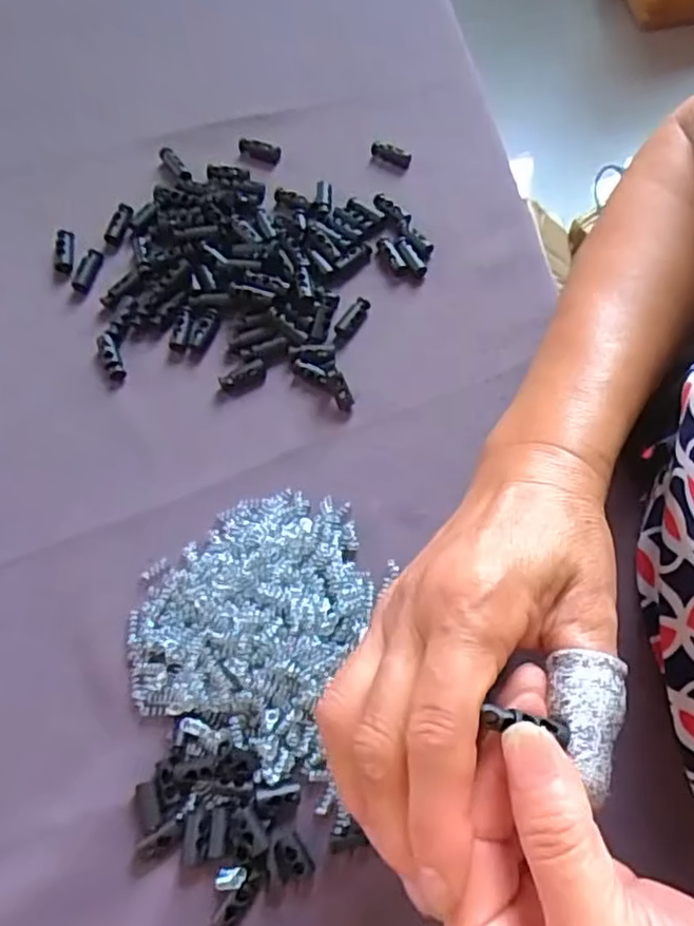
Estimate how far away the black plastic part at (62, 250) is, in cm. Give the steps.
Edge pixels: (65, 229), (63, 276)
Physical size ≈ 2.6 cm
Apparent size = √((65 − 63)² + (276 − 229)²) = 47 px
Focal length ≈ 680 px
Distance = focal length × physical size / apparent size = 680 × 2.6 / 47 = 37.6 cm
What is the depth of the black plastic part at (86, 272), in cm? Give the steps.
Edge pixels: (97, 250), (77, 293)
Physical size ≈ 2.6 cm
Apparent size = √((97 − 77)² + (293 − 250)²) = 47 px
Distance = focal length × physical size / apparent size = 680 × 2.6 / 47 = 37.6 cm
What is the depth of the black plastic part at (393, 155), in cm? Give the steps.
Edge pixels: (370, 148), (410, 164)
Physical size ≈ 2.6 cm
Apparent size = √((410 − 370)² + (164 − 148)²) = 43 px
Distance = focal length × physical size / apparent size = 680 × 2.6 / 43 = 41.1 cm
